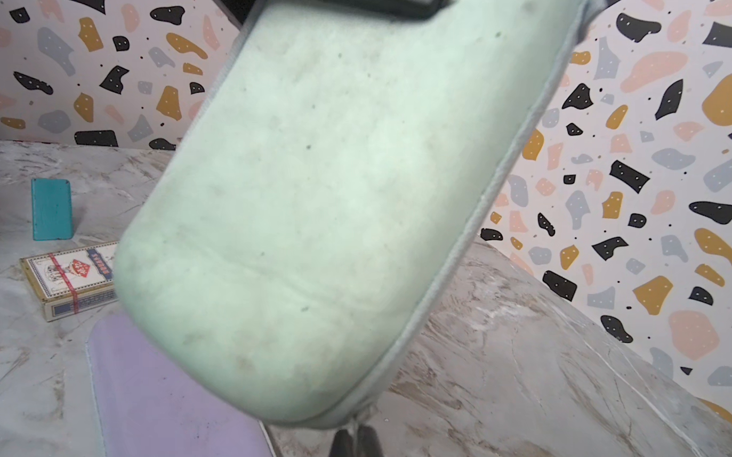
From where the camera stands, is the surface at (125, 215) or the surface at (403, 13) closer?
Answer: the surface at (403, 13)
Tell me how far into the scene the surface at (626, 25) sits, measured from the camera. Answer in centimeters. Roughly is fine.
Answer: roughly 55 cm
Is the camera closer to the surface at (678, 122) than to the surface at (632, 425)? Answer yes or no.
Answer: no
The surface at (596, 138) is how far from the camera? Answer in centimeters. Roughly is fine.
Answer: roughly 59 cm
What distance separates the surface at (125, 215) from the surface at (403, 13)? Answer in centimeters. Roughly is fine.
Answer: roughly 43 cm
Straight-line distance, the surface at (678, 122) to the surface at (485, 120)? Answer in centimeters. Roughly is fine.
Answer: roughly 60 cm
